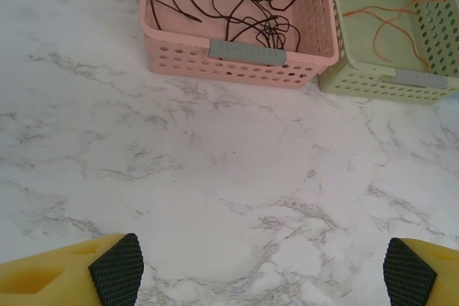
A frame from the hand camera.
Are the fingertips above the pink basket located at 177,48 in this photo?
No.

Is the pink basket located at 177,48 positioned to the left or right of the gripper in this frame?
Left, I think.

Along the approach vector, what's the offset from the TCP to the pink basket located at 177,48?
Roughly 10.2 in.

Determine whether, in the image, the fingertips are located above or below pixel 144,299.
The fingertips appear above pixel 144,299 in the image.

